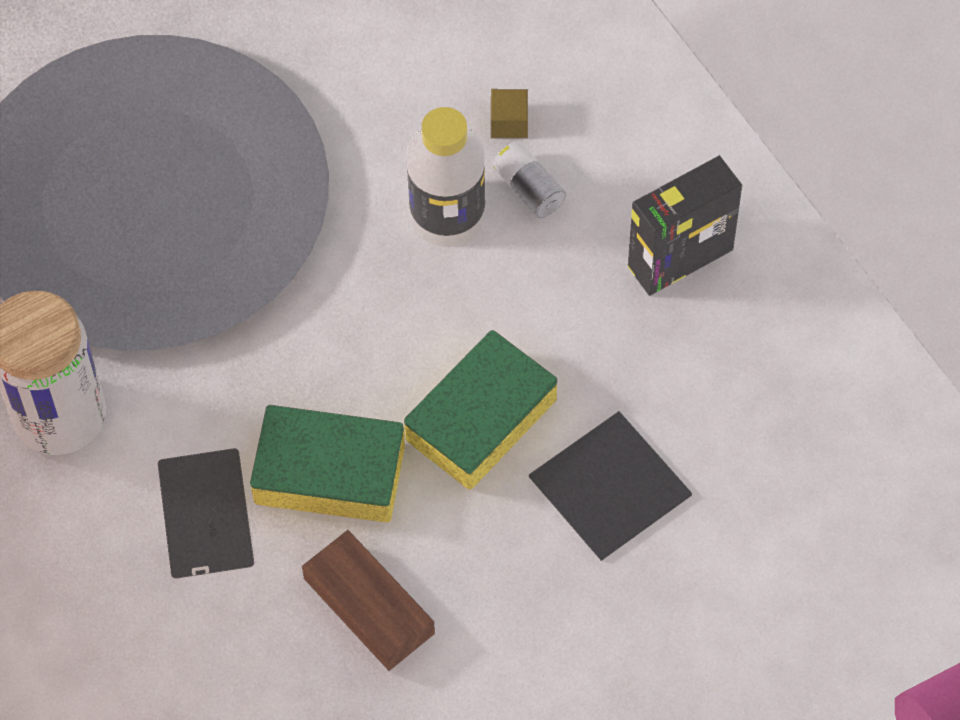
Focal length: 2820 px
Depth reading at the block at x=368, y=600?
1.78 m

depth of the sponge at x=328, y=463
1.81 m

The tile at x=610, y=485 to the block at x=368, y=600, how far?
0.18 m

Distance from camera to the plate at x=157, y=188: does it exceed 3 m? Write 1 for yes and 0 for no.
0

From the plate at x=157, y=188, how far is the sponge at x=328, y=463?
0.26 m

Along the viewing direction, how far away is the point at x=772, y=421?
1.86 m

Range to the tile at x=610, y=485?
1.83 m

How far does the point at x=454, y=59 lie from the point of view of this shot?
1.99 m

